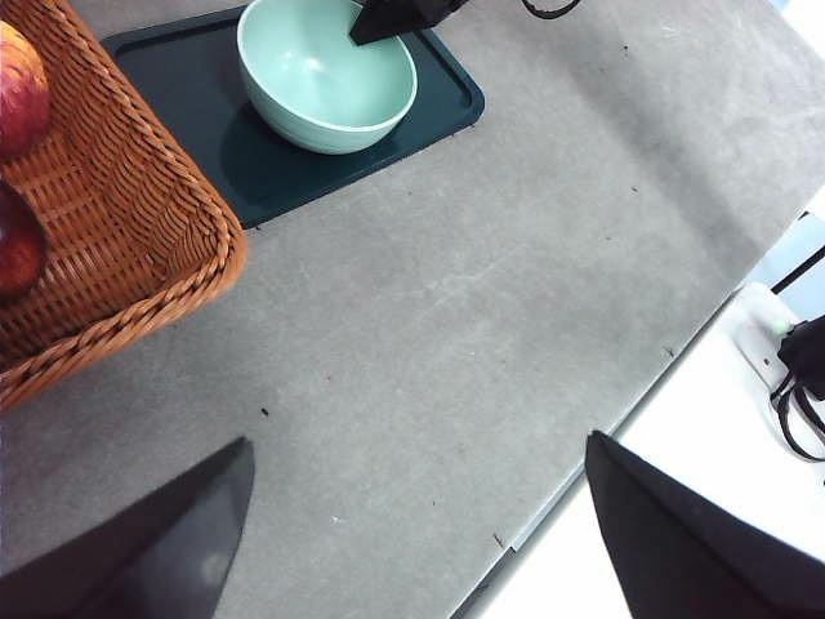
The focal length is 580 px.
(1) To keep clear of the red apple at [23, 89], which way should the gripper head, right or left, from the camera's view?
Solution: right
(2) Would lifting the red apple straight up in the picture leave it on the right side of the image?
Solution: no
